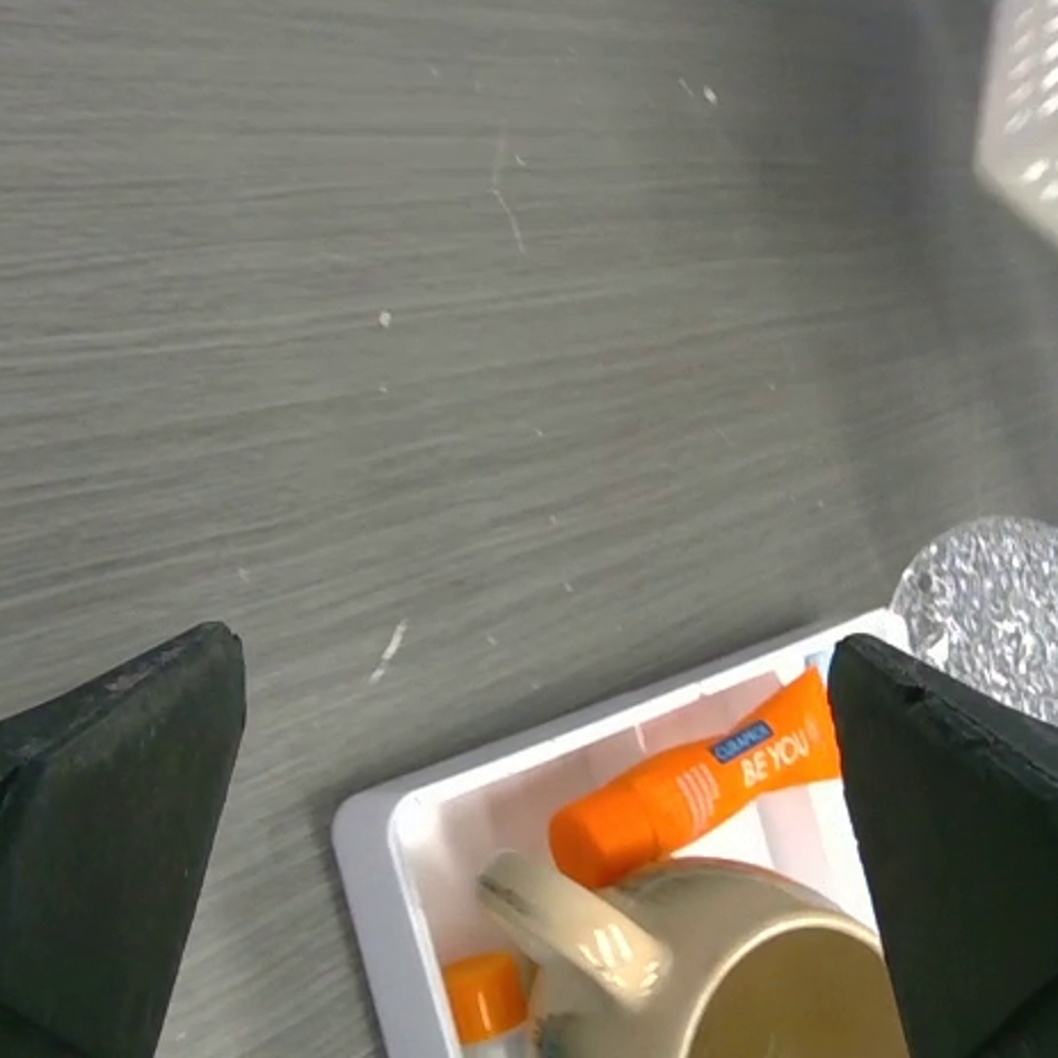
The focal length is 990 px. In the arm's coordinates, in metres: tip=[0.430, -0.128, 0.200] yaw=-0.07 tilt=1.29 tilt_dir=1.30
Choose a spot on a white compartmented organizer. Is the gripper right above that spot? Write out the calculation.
White compartmented organizer: pixel (396, 874)
Where the gripper would land: (183, 758)
Gap right in the image: about 0.054 m
Gap up in the image: about -0.031 m
Image right, in the arm's axes = (cos(yaw), sin(yaw)) = (cos(-0.07), sin(-0.07)) = (0.998, -0.070)
Image up, in the arm's axes = (-sin(yaw), cos(yaw)) = (0.070, 0.998)
Move = gap right * image right + gap up * image up = 0.054 * (0.998, -0.070) + (-0.031) * (0.070, 0.998) = (0.052, -0.035) m
New position = tip + move = (0.430, -0.128) + (0.052, -0.035) = (0.482, -0.163) m
Distance to move = sqrt(0.052^2 + (-0.035)^2) = 0.063 m
Lined up (within 0.02 m)? 0.063 >= 0.02, so no
